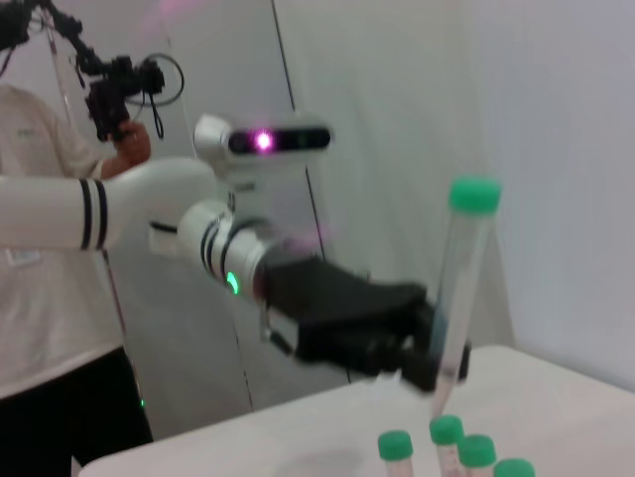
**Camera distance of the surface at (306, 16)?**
About 191.0 cm.

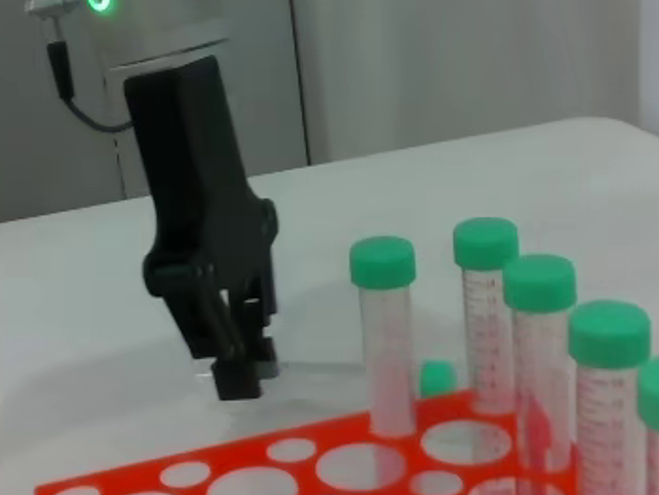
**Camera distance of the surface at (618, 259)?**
About 65.3 cm.

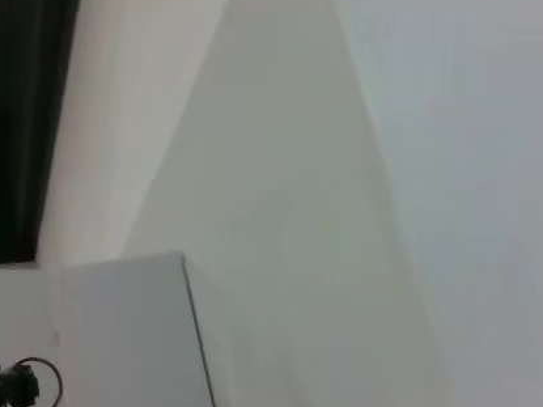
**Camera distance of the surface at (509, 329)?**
About 80.4 cm.

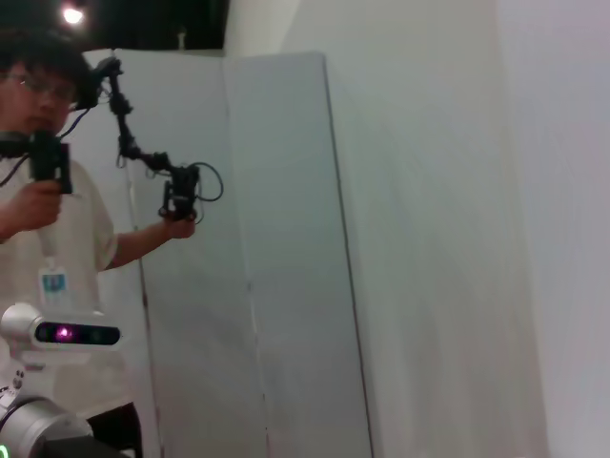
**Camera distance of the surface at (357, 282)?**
About 208.4 cm.

